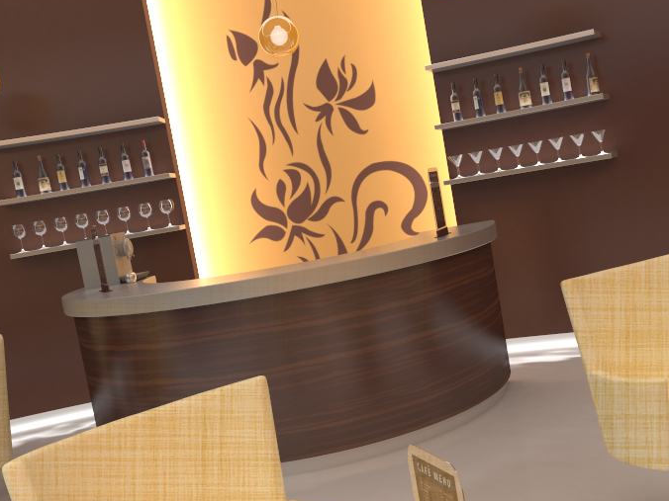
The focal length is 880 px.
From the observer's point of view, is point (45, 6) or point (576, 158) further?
point (45, 6)

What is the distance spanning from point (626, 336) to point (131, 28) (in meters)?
5.11

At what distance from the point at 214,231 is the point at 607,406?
5.43 metres

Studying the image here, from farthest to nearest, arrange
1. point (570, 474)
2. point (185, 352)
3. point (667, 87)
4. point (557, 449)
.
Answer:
point (667, 87) → point (185, 352) → point (557, 449) → point (570, 474)

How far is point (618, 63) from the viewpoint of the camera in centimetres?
623

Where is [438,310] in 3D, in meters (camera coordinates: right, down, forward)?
(0.60, 0.34, 4.97)

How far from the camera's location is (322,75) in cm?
771

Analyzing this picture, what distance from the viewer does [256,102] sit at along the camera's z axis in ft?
25.7

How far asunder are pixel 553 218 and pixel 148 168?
320 cm

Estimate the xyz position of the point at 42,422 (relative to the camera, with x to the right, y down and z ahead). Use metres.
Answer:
(-2.40, 1.42, 7.32)

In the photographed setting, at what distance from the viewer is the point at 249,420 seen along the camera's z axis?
93.1 inches

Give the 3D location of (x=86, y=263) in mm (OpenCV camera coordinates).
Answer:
(-1666, 88, 5995)

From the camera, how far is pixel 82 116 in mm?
7179

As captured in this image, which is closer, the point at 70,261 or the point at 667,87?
the point at 667,87

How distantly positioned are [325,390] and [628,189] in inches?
118

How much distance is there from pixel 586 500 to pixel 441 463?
8.25 ft

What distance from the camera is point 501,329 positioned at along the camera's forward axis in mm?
5613

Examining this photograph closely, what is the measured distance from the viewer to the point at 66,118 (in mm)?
7172

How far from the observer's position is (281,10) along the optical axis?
7.72m

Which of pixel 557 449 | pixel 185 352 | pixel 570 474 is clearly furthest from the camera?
pixel 185 352

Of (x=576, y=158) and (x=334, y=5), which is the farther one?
(x=334, y=5)

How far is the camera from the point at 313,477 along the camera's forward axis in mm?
4637

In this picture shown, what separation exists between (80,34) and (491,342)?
13.7 feet
